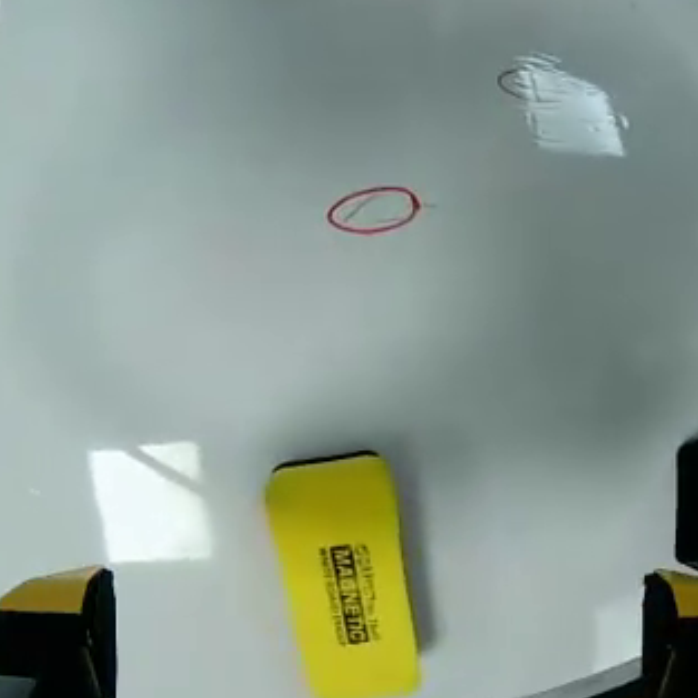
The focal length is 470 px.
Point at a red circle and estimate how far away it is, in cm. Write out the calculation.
Pixel: (360, 197)
Endpoints: (326, 217), (419, 204)
Apparent span = √((419 - 326)² + (217 - 204)²) = 94 px
True span ≈ 4.3 cm
Distance from the camera = focal length × true span / apparent span = 470 × 4.3 / 94 = 21.5 cm
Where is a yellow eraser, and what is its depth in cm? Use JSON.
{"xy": [335, 505], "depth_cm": 17.1}
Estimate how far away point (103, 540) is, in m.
0.187
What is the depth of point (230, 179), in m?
0.199
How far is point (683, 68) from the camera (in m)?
0.231
